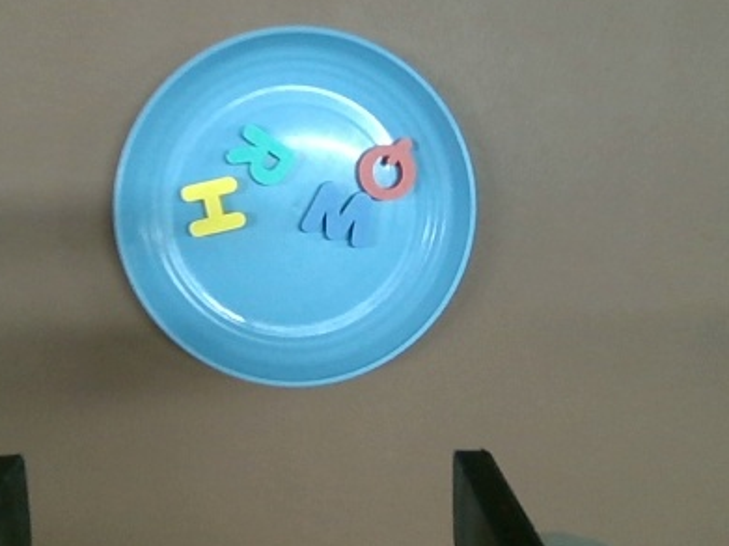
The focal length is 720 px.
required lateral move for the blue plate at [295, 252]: right
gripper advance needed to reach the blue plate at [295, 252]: 25.5 cm
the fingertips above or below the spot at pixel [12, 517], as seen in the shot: above
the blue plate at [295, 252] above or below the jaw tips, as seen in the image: above
